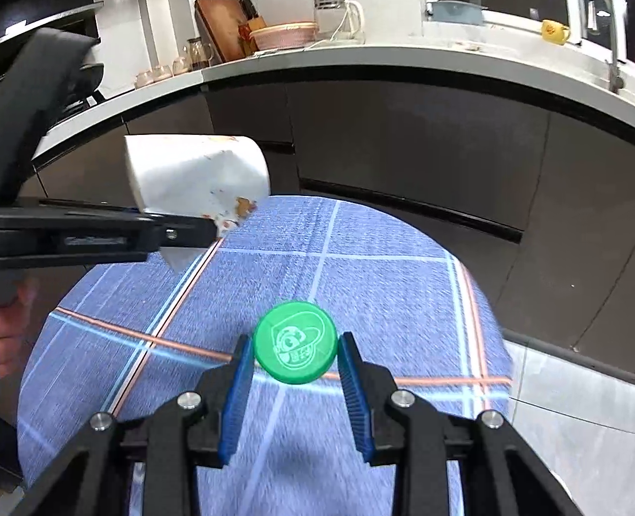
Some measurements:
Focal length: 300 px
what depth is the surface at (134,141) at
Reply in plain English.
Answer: It's roughly 0.133 m from the lens.
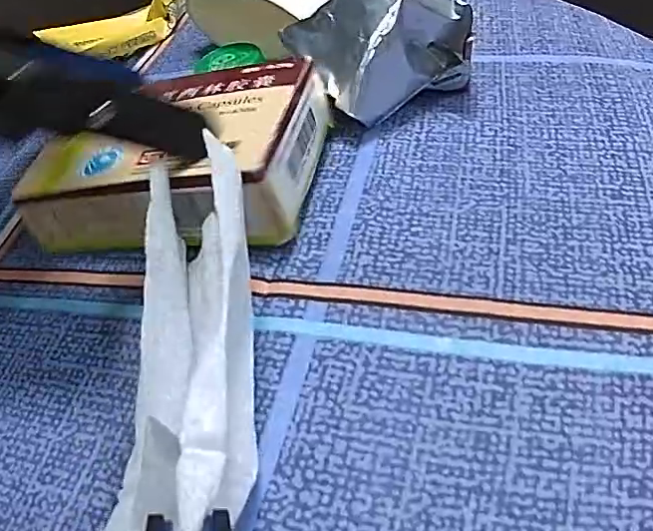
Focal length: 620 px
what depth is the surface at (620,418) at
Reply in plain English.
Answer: It's roughly 0.142 m from the lens.
